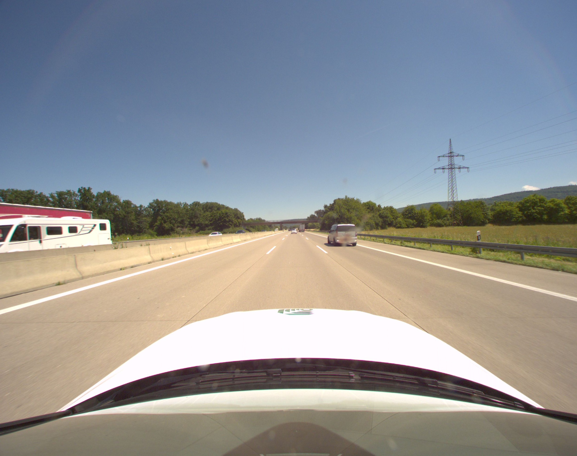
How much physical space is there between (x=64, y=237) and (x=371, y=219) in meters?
76.7

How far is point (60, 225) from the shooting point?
14489 mm

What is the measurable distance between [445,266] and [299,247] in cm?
1100

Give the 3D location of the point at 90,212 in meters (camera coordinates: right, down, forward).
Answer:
(-19.40, -1.30, 20.69)

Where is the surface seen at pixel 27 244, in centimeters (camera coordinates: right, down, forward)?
(-1597, 108, 1303)

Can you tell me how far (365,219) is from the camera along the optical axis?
7837 centimetres

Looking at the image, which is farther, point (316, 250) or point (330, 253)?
point (316, 250)

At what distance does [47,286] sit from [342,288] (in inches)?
315

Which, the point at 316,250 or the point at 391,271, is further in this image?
the point at 316,250

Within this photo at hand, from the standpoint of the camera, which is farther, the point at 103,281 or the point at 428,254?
the point at 428,254

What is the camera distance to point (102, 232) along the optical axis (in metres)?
17.6

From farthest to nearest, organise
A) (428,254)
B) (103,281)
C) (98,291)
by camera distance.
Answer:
1. (428,254)
2. (103,281)
3. (98,291)

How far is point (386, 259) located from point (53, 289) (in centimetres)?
1162

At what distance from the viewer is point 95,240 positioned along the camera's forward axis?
17.0 m

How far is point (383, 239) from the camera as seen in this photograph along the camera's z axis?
26.7 meters

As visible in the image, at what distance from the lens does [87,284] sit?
6310 millimetres

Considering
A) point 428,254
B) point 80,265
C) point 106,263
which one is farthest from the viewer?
point 428,254

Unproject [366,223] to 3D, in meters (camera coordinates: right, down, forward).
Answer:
(26.72, -1.05, 77.62)

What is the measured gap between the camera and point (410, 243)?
19.0 metres

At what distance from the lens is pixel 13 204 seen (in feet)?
49.3

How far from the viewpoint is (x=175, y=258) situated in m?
11.7

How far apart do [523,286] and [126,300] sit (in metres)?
9.29

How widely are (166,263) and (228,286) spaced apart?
237 inches
